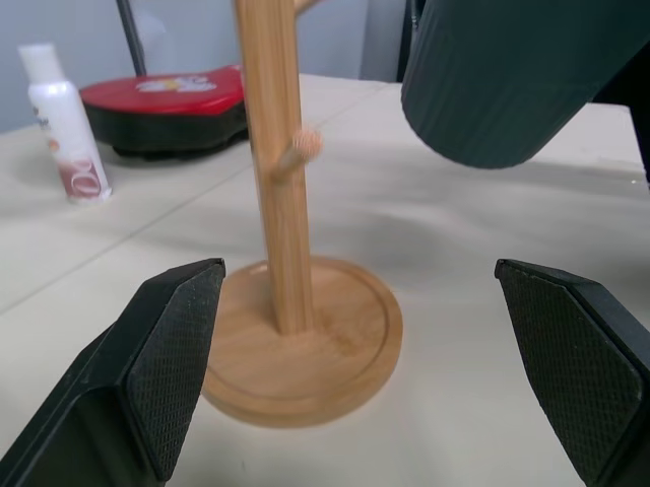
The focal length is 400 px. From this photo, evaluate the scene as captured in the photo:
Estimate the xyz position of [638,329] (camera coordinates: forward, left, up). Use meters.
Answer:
(0.065, -0.051, -0.014)

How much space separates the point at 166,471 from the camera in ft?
0.219

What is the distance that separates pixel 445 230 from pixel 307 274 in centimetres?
16.1

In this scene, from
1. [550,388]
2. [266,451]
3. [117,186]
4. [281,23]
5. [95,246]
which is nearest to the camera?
[550,388]

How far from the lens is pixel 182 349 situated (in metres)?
0.074

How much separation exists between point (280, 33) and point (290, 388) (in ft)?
0.523

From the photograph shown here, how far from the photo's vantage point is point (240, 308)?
0.240m

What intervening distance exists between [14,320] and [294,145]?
25.3 cm

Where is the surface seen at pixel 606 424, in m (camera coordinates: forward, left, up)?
(0.064, -0.045, -0.029)

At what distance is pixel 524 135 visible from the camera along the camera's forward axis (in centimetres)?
22.1

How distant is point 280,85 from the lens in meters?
0.154

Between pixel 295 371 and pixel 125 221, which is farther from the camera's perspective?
pixel 125 221

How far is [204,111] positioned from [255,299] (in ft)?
0.844

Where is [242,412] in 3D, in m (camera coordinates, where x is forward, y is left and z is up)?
(0.195, 0.040, -0.082)

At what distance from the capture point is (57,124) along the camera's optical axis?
34.3cm

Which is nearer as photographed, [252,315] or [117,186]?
[252,315]

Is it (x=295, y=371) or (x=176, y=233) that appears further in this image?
(x=176, y=233)

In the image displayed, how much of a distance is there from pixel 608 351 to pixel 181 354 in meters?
0.073

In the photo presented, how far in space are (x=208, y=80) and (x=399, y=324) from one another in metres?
0.414

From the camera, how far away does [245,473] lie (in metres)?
0.175

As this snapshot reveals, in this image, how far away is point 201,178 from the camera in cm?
42.7

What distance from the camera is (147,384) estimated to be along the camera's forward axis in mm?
62

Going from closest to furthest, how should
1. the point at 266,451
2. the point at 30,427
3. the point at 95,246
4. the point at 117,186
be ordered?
the point at 30,427, the point at 266,451, the point at 95,246, the point at 117,186
